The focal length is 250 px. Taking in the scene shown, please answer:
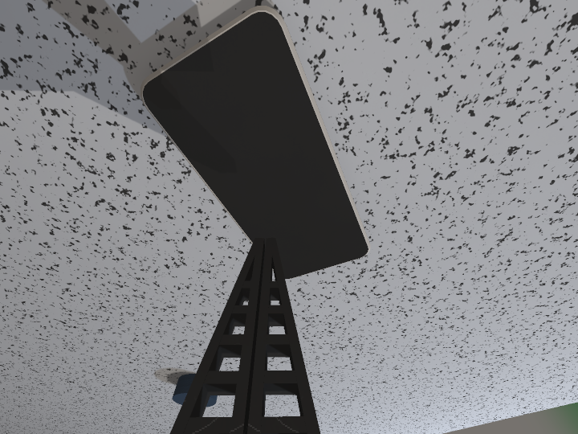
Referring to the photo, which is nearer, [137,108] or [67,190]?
[137,108]

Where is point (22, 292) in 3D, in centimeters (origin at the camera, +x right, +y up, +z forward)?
(-24.4, -6.9, 22.5)

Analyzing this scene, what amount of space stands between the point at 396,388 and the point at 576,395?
274 millimetres

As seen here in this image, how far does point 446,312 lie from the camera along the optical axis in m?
0.237

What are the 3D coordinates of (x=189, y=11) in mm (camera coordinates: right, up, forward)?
(-41, 86, 103)

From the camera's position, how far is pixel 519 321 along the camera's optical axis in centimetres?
24.6

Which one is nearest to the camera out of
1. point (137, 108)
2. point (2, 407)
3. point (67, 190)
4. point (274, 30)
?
point (274, 30)

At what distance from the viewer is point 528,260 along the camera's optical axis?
192 millimetres

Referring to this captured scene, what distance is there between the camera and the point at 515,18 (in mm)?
103

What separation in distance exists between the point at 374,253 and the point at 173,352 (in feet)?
0.874

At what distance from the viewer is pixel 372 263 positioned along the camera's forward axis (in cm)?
19.6

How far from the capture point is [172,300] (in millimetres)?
230

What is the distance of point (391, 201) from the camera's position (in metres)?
0.160

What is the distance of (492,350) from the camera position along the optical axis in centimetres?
28.3

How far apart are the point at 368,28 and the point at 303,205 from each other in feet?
0.298

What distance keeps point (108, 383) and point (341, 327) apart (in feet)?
1.174

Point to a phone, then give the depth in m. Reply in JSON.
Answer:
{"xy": [260, 141], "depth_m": 0.128}
